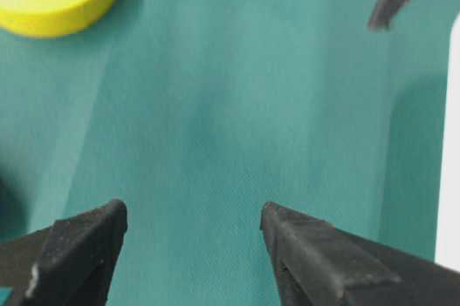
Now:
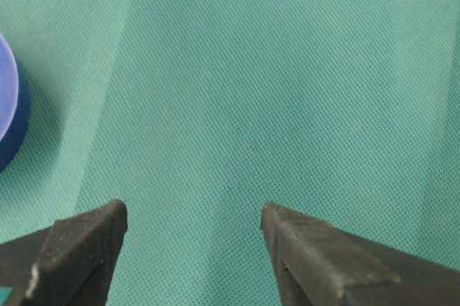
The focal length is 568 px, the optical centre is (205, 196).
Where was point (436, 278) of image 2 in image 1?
on the gripper
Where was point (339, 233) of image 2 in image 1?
on the gripper
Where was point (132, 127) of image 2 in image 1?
hidden
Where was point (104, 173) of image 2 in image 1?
hidden
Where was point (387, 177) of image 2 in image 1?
hidden
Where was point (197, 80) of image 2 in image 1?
[152, 183]
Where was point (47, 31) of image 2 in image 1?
[16, 140]
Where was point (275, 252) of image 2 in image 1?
on the gripper
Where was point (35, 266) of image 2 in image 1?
on the gripper
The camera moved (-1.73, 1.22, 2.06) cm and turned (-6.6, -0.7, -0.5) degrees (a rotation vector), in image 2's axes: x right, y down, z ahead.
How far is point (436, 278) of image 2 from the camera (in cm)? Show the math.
Match in image 1: it moves with the camera, so can't triangulate
Estimated depth ≈ 9.2 cm
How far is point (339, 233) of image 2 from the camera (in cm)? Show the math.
Match in image 1: it moves with the camera, so can't triangulate
Estimated depth ≈ 12.0 cm
